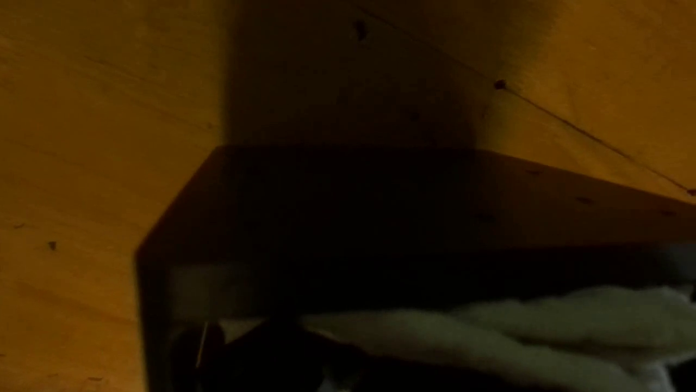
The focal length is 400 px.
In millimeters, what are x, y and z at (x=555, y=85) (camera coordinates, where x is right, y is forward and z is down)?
(109, 210, -59)

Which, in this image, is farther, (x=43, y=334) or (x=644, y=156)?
(x=644, y=156)

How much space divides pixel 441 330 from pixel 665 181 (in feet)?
0.757

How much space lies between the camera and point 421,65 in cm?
19.8

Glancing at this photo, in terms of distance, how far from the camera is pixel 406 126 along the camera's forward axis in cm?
20.5

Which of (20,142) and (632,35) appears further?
(632,35)

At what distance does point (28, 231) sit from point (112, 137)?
63 mm

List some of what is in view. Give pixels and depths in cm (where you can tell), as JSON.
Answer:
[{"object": "cloth", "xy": [543, 337], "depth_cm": 8.2}, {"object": "black box", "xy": [380, 209]}]

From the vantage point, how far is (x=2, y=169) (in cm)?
18.4

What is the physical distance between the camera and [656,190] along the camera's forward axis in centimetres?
23.6

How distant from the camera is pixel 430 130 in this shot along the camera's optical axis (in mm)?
207

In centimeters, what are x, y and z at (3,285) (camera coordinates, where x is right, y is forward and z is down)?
(-17.1, 19.7, 4.3)

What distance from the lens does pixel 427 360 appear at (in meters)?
0.078

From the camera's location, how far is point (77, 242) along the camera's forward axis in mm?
197

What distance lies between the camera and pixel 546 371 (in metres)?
0.076

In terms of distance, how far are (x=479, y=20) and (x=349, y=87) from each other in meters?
0.072

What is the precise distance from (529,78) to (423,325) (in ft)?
0.566
